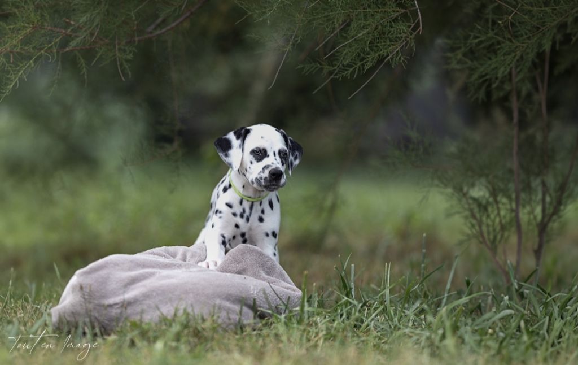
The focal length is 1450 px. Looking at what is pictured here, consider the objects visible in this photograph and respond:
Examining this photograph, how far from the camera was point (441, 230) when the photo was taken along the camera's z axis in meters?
15.9

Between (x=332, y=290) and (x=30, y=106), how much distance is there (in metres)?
6.73

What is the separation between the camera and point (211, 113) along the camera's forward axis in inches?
682

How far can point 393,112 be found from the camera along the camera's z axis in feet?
43.5

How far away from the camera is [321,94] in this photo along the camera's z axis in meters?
13.0

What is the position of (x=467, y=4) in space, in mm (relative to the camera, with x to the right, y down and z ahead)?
(1094, -1090, 8852)

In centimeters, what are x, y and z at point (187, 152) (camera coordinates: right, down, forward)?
(-75, -22, 1066)

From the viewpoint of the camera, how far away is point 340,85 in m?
12.1

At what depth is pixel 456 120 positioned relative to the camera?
12750 mm

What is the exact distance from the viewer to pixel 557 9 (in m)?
7.08

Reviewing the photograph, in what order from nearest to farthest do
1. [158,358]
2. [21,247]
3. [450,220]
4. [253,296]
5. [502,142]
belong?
1. [158,358]
2. [253,296]
3. [502,142]
4. [21,247]
5. [450,220]

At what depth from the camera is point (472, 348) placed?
5.64 metres

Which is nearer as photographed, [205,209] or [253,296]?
[253,296]

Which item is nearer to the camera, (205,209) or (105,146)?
(205,209)

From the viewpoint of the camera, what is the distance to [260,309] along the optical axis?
20.1 feet

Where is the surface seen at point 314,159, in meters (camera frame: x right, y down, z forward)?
(0.51, -0.47, 29.11)

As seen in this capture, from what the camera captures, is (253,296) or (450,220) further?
(450,220)

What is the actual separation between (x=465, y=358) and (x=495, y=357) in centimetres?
24

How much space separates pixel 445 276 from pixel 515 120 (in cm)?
328

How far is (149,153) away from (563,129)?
4.02 m

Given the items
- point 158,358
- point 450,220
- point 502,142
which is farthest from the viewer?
point 450,220

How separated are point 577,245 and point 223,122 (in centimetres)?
426

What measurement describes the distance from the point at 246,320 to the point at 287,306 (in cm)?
31
